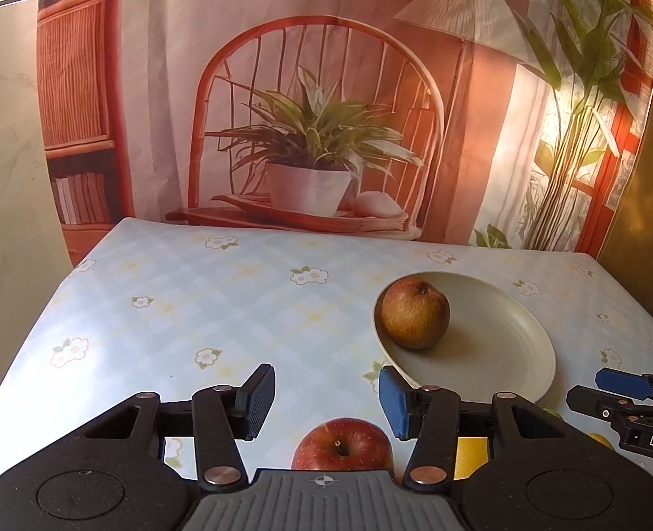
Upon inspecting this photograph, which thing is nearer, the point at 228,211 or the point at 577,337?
the point at 577,337

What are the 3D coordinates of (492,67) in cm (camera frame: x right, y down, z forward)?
(27.0, -33.0, 45.9)

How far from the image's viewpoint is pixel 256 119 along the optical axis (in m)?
0.506

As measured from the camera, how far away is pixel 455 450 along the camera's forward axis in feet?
0.217

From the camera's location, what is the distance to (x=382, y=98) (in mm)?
492

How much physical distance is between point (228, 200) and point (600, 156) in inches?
29.68

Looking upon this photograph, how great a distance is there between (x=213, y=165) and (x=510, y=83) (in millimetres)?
523

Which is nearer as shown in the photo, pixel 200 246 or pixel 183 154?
pixel 200 246

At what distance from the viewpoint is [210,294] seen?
36.3 centimetres

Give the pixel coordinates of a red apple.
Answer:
(341, 446)

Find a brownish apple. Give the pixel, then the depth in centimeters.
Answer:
(416,313), 29.3 centimeters

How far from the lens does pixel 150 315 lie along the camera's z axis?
32.4 centimetres

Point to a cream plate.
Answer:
[495,348]

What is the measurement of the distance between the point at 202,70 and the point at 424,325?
1.554 feet

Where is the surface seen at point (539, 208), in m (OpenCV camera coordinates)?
(0.432, -0.123, 0.611)

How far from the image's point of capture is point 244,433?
0.094 meters

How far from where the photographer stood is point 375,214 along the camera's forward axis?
599 mm

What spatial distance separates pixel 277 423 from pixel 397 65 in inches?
19.62

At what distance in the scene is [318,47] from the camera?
17.48 inches

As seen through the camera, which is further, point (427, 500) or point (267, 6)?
point (267, 6)
